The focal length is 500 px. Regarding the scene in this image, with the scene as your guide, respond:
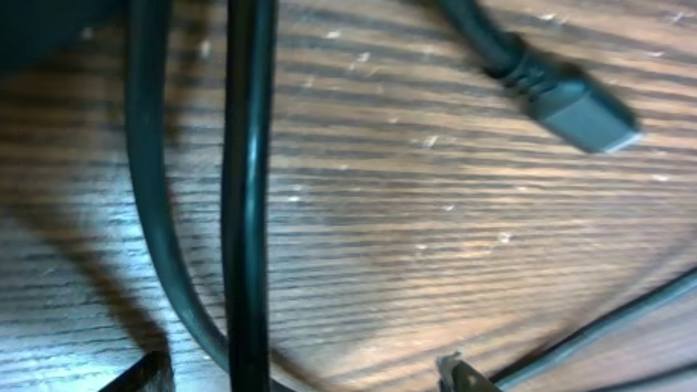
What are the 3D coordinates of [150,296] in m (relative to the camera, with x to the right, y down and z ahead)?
(-0.034, 0.017, 0.083)

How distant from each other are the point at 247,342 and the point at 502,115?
57 millimetres

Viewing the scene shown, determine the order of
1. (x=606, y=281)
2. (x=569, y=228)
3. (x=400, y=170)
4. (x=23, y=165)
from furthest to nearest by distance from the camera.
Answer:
1. (x=606, y=281)
2. (x=569, y=228)
3. (x=400, y=170)
4. (x=23, y=165)

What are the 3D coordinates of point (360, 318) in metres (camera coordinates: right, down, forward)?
(0.003, 0.027, 0.111)

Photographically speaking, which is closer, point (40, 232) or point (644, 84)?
point (40, 232)

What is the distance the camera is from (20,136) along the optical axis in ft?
0.191

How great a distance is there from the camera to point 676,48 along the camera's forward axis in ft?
0.314

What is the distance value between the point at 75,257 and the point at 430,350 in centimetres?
9.3

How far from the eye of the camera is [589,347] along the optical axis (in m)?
0.174

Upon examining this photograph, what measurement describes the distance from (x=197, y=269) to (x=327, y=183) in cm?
2.7

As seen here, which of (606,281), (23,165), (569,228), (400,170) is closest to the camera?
(23,165)

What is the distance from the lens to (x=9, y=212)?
6.4 centimetres

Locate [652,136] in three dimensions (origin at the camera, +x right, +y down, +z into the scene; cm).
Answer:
(6.5, -1.3, 11.1)

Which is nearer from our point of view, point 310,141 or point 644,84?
point 310,141

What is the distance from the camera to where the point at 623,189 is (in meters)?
0.120

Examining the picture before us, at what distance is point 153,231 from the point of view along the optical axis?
0.231 ft

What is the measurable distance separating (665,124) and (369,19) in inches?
3.04

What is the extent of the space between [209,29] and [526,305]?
0.113m

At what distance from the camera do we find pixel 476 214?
0.103m

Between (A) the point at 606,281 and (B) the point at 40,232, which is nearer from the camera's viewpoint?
(B) the point at 40,232

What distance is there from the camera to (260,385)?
75mm

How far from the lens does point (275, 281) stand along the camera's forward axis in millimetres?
92

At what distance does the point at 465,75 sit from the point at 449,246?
40 millimetres
